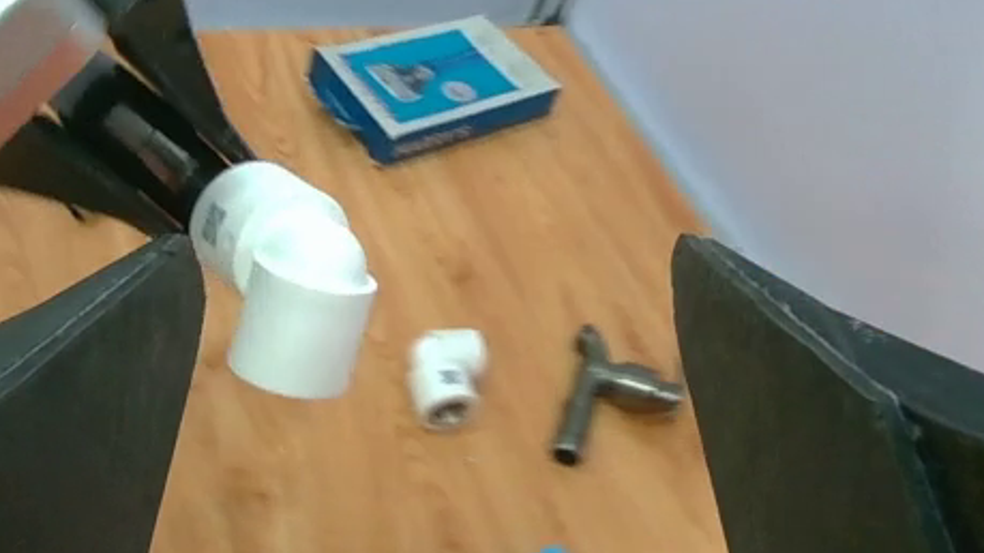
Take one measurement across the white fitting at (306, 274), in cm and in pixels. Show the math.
Physical span ~ 3.3 cm
Edges: (242, 293), (366, 258)
Apparent span = sqrt((366 - 242)**2 + (293 - 258)**2) = 129 px
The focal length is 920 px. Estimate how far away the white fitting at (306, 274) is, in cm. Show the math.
Depth = focal length * physical span / apparent span = 920 * 3.3 / 129 = 23.5 cm
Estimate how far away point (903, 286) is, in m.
0.655
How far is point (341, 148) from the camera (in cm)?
72.4
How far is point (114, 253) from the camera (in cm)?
58.9
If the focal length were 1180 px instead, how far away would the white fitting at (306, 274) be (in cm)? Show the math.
Depth = focal length * physical span / apparent span = 1180 * 3.3 / 129 = 30.2 cm
